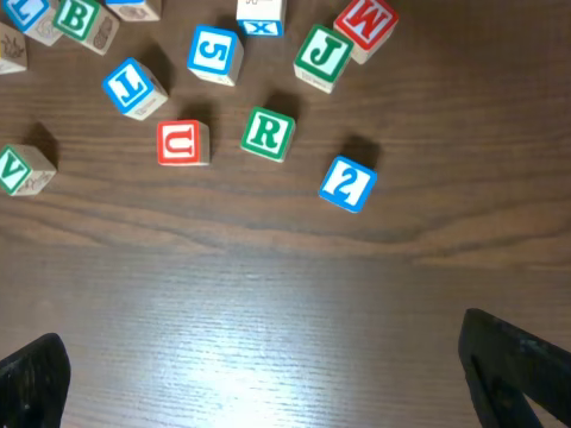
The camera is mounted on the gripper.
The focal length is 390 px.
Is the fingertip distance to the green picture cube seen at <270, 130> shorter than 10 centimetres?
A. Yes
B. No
B
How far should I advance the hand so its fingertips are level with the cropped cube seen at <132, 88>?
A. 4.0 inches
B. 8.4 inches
B
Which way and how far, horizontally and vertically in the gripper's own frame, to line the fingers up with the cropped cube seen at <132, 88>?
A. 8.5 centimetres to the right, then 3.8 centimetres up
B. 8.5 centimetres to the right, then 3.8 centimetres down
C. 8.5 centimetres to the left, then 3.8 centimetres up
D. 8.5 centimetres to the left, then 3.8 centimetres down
C
